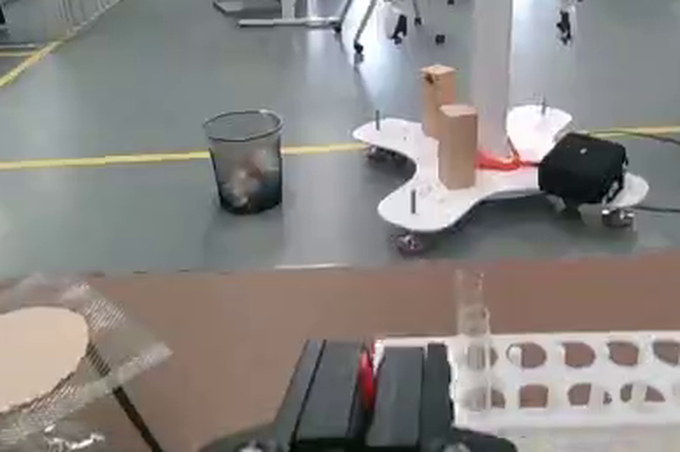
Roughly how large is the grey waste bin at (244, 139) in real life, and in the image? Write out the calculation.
Physical span ≈ 34.0 cm
Opposite edges: (242, 113), (242, 212)
Span in pixels = 212 - 113 = 99 px
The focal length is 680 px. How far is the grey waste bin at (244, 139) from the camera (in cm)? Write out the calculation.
Depth = focal length × physical span / span in pixels = 680 × 34.0 / 99 = 233.5 cm
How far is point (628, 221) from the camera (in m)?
2.13
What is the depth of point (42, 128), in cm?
290.1
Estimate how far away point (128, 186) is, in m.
2.42
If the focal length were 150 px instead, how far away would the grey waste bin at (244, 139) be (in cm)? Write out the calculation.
Depth = focal length × physical span / span in pixels = 150 × 34.0 / 99 = 51.5 cm
